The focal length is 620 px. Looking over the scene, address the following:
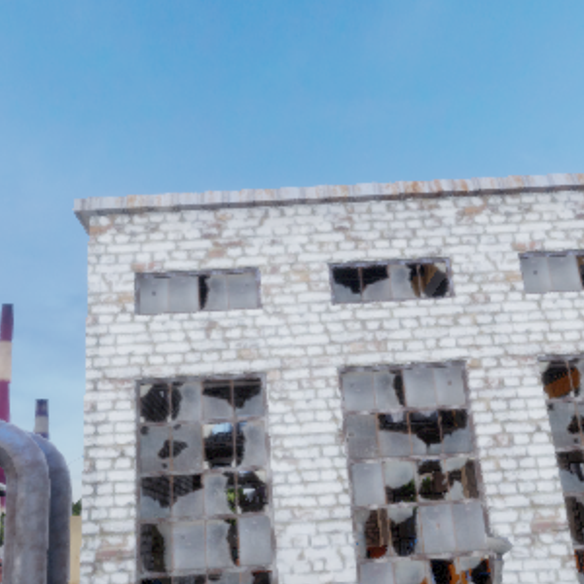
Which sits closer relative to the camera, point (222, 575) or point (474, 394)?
point (474, 394)

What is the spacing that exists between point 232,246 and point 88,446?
5597 millimetres

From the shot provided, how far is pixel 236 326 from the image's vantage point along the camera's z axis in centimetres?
1412

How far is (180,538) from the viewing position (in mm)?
23890

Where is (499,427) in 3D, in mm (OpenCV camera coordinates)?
(4498, 2996, 13474)

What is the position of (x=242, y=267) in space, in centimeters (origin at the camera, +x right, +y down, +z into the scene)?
(-118, -51, 1467)

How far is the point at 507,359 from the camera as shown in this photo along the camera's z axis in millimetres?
14054

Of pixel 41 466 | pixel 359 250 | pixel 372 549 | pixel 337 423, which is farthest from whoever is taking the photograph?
pixel 372 549

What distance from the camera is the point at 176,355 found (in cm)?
1382

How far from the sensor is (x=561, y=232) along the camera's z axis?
15.3 meters

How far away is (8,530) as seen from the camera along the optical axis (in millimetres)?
8260

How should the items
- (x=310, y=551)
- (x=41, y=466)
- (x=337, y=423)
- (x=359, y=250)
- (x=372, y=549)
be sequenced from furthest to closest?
(x=372, y=549) → (x=359, y=250) → (x=337, y=423) → (x=310, y=551) → (x=41, y=466)

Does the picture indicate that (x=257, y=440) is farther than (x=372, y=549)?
Yes

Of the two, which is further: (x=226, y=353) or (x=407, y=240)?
(x=407, y=240)

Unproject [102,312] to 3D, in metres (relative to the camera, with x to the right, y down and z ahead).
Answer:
(-4.35, 0.52, 14.13)

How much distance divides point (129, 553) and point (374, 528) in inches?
786

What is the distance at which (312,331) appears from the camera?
46.4 feet

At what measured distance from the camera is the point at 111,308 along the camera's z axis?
14179mm

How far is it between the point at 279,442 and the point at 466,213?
714 cm

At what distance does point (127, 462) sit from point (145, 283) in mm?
6393

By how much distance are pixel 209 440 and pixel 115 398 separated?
1836 centimetres

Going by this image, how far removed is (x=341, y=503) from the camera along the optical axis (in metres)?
12.8

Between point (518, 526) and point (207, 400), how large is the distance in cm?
2116
